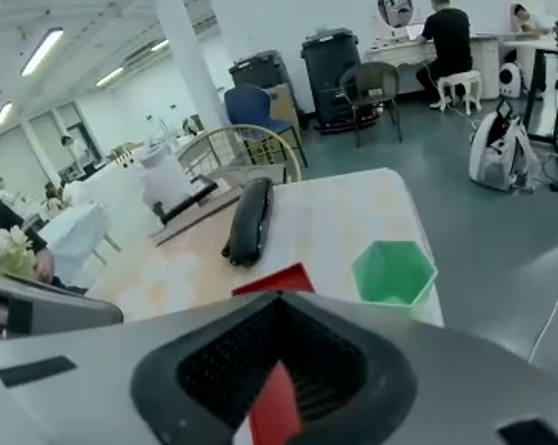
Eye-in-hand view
Between the surface at (315,135) and the surface at (265,114), the lens is nearest to the surface at (265,114).
distance from the surface at (309,227) to the surface at (346,71) is roughly 2.11 meters
From the camera's viewpoint, the farther of the surface at (263,223) and the surface at (429,186) is the surface at (429,186).
The camera is separated from the surface at (309,227) by 0.38 meters.
The surface at (434,23) lies at roughly 1.40 meters from the camera.
The range from the camera to the surface at (346,71) is 1.83 meters.
As the crow flies, the surface at (315,135) to the surface at (263,223) is 2.30 meters.
